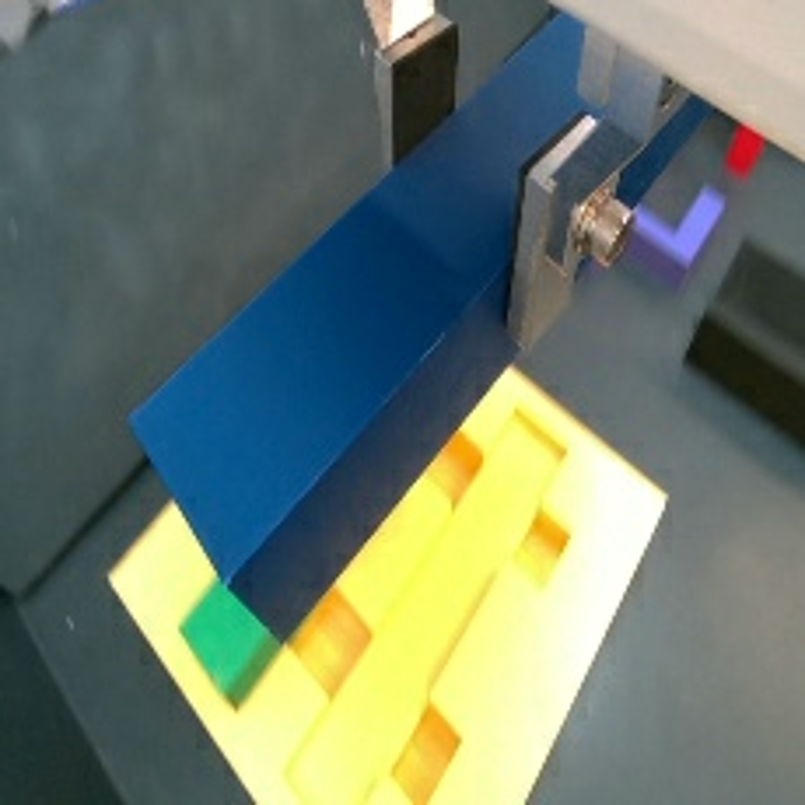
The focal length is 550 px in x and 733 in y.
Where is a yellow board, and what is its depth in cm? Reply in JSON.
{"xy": [603, 498], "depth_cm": 32.5}
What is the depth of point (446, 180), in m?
0.15
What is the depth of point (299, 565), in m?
0.12
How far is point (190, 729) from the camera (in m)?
0.33
